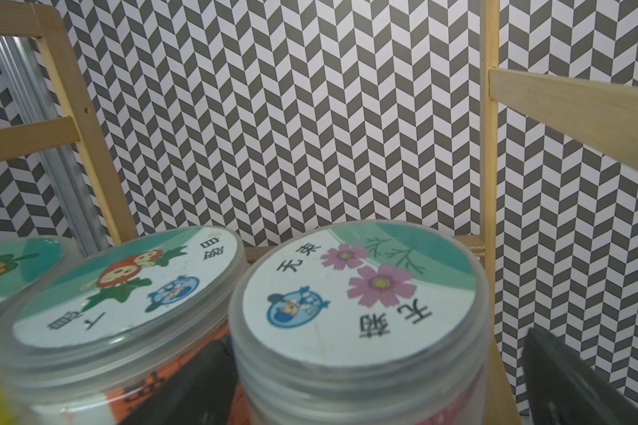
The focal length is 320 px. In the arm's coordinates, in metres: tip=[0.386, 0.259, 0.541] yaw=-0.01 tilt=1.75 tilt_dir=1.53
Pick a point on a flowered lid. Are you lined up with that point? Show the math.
Flowered lid: at (362, 291)
Going straight down, the gripper lands at: (363, 347)
Error right in the image: about 0.002 m
Error up in the image: about 0.002 m
Image right, in the arm's axes = (cos(yaw), sin(yaw)) = (cos(-0.01), sin(-0.01)) = (1.000, -0.010)
Image up, in the arm's axes = (-sin(yaw), cos(yaw)) = (0.010, 1.000)
Move = error right * image right + error up * image up = 0.002 * (1.000, -0.010) + 0.002 * (0.010, 1.000) = (0.002, 0.002) m
Goal = tip + move = (0.386, 0.259) + (0.002, 0.002) = (0.388, 0.261) m
Distance to move = sqrt(0.002^2 + 0.002^2) = 0.003 m
Lined up (within 0.02 m)? 0.003 < 0.02, so yes
